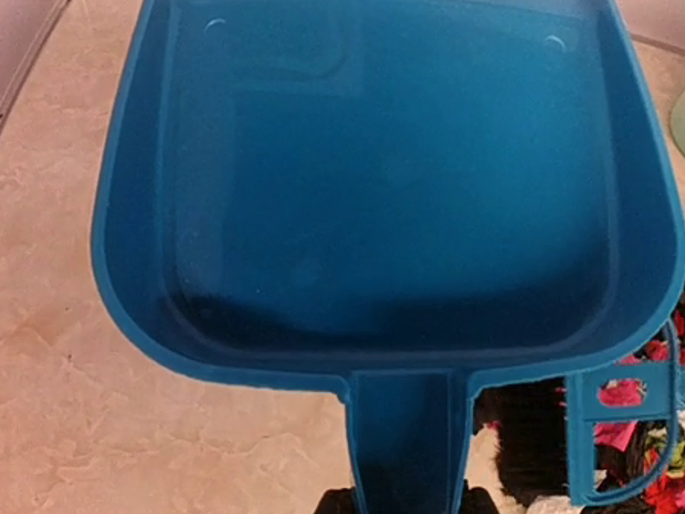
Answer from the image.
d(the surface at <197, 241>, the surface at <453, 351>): 0.06 m
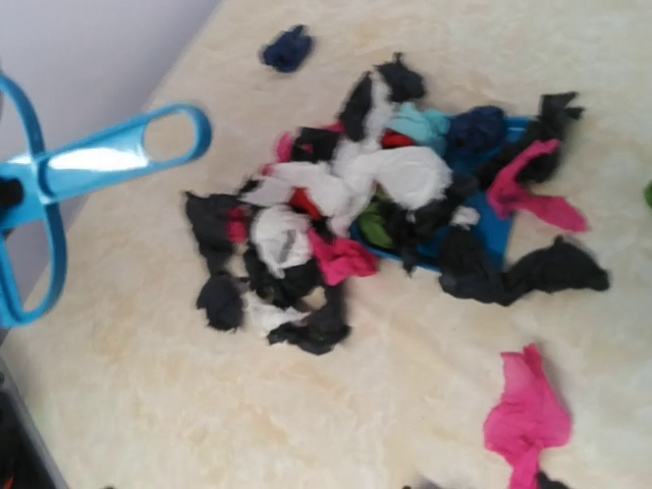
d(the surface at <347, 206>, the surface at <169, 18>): 0.51 m
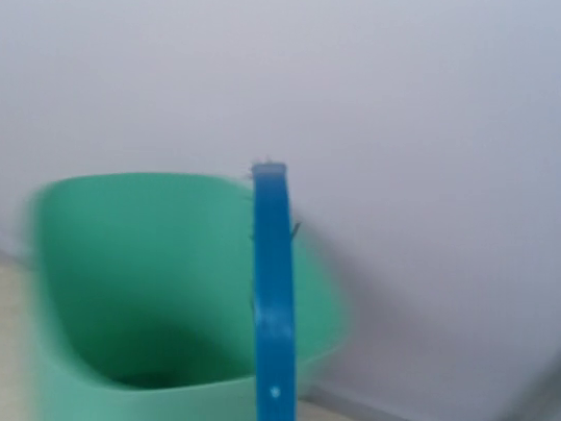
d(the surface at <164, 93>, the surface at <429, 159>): 0.27 m
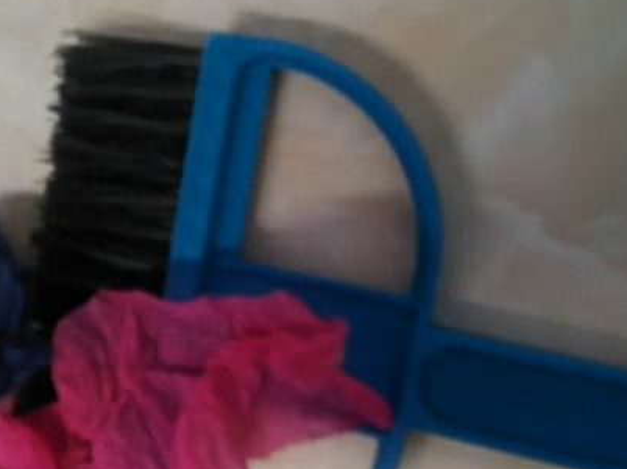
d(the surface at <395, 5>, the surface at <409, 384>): 0.07 m
